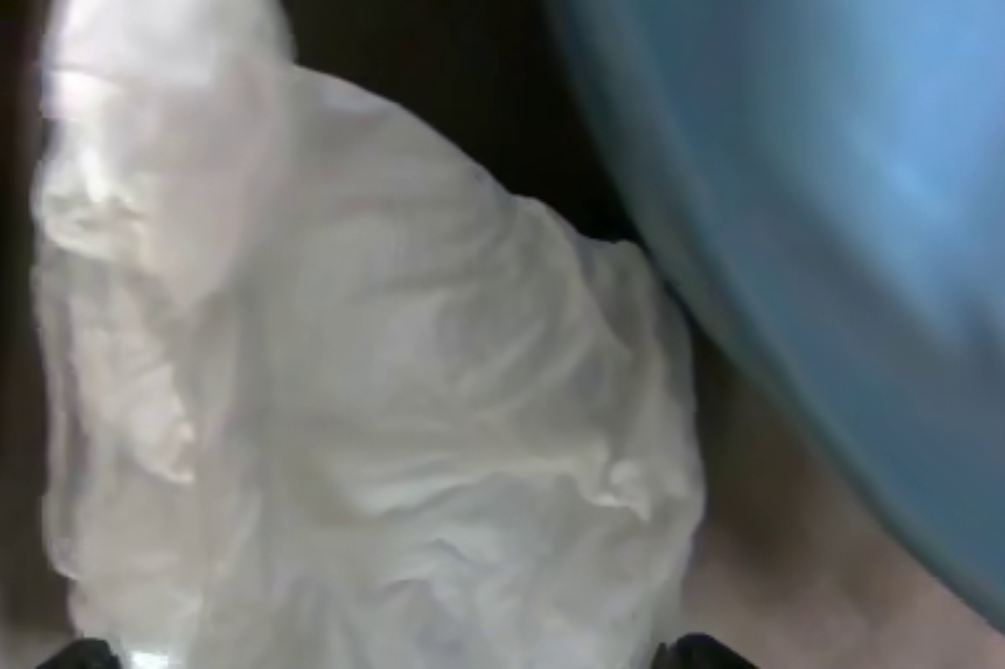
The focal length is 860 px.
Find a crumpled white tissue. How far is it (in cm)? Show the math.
Position in the image: (350, 436)
Opposite edges: (47, 387), (692, 357)
Apparent size = √((692 − 47)² + (387 − 357)²) = 646 px
True size ≈ 7.2 cm
Depth = focal length × true size ÷ apparent size = 860 × 7.2 ÷ 646 = 9.6 cm
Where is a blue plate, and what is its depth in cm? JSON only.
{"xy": [927, 224], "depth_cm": 10.6}
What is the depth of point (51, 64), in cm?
9.0
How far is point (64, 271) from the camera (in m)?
0.090
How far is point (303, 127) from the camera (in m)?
0.089
